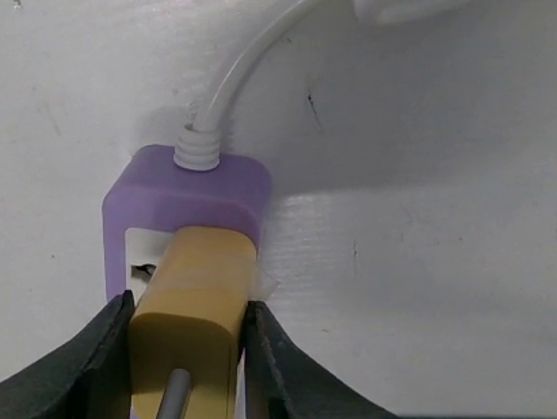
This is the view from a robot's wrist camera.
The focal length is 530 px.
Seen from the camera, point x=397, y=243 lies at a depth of one hundred eighty-four millimetres.
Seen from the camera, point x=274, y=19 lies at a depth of one hundred fifty-two millimetres.
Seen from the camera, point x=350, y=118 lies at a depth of one hundred sixty-four millimetres.
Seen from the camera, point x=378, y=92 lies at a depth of one hundred sixty millimetres.
